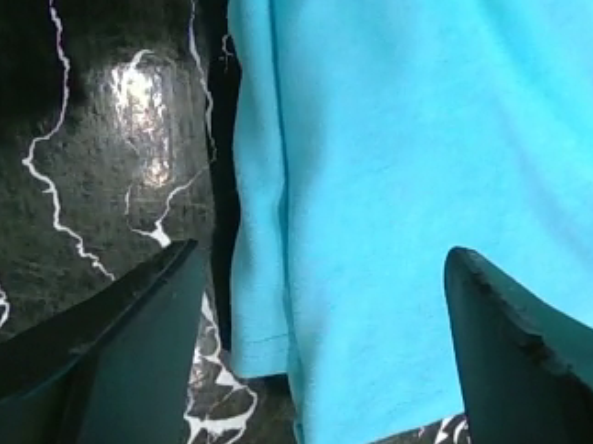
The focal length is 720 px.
The depth of point 0,202 is 0.18 meters.
The straight-line distance between point 555,13 and point 336,206 is 0.08 meters.
When point 555,13 and point 419,299 are compared by distance to the camera, the closer is point 555,13.
